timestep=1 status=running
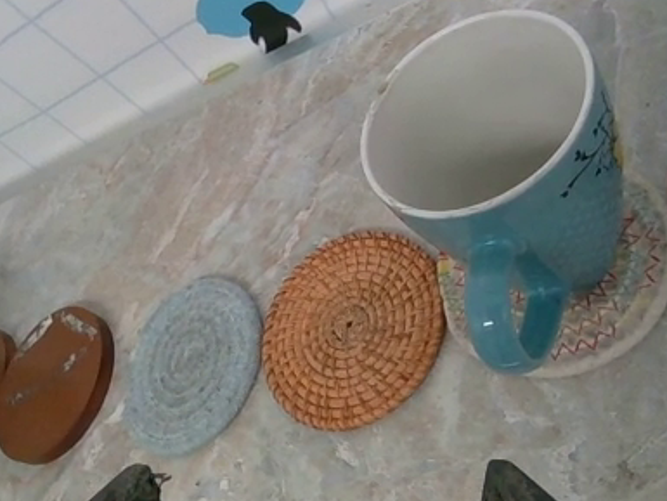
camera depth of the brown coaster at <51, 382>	45.2 centimeters
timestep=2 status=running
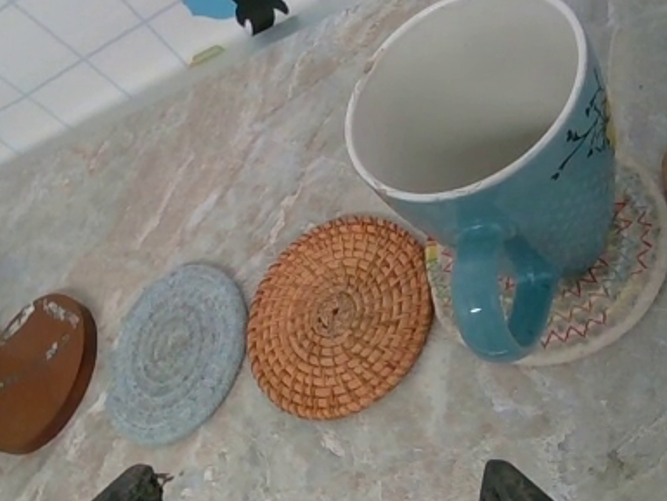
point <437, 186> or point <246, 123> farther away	point <246, 123>
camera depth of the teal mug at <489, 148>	28.0 centimeters
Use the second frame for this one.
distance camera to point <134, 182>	49.9 centimeters
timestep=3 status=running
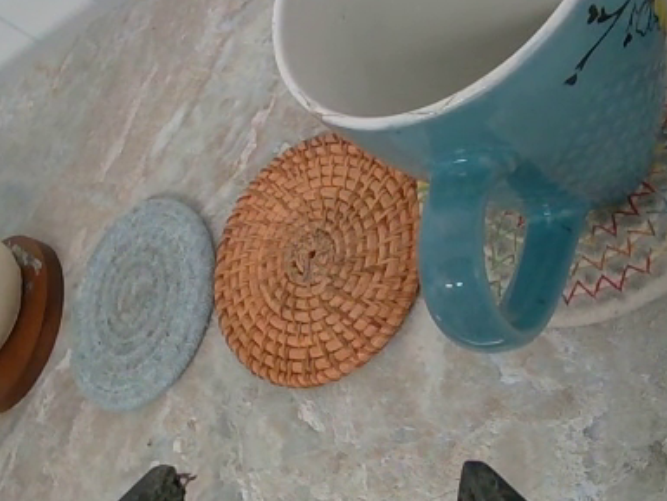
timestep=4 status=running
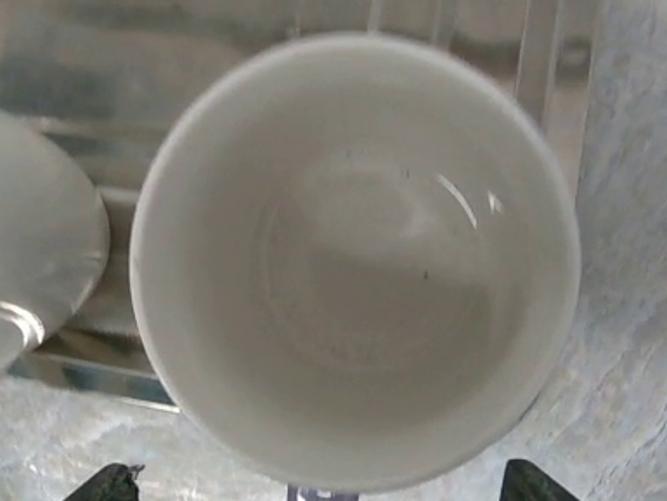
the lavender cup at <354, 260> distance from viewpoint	21.5 centimeters
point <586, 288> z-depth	20.6 centimeters
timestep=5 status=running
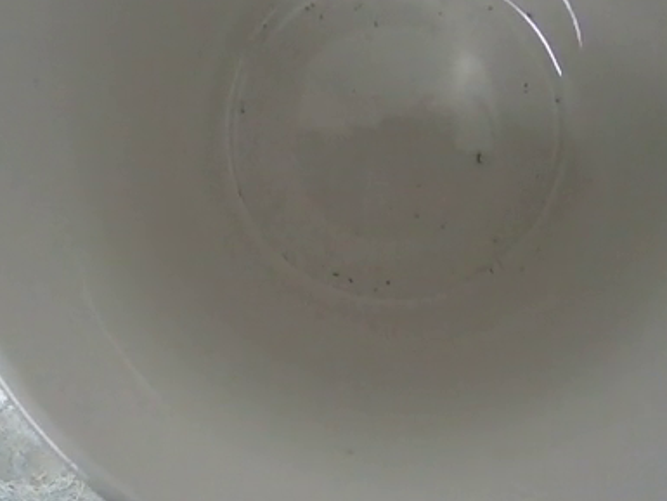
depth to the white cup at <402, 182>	13.3 centimeters
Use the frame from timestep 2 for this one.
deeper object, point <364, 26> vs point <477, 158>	point <364, 26>
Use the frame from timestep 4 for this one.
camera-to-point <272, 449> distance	13.5 centimeters
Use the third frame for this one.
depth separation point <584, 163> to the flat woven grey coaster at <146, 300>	16.5 centimeters
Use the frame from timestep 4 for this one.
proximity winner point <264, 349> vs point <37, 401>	point <264, 349>
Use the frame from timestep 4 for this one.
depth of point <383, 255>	21.4 centimeters
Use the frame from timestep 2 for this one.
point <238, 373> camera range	36.3 centimeters
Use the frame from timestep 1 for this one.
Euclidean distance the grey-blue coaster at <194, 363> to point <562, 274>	22.2 centimeters
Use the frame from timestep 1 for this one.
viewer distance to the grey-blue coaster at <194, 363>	39.4 centimeters
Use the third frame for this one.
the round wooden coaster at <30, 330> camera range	37.6 centimeters
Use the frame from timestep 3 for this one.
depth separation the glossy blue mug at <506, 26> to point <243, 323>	8.9 centimeters
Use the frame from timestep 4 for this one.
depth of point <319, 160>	21.7 centimeters
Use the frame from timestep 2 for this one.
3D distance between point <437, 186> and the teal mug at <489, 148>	3.1 centimeters
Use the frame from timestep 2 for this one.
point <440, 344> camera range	30.7 centimeters
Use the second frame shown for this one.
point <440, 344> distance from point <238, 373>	11.6 centimeters
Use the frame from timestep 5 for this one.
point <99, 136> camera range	8.5 centimeters
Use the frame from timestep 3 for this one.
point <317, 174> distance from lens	28.9 centimeters
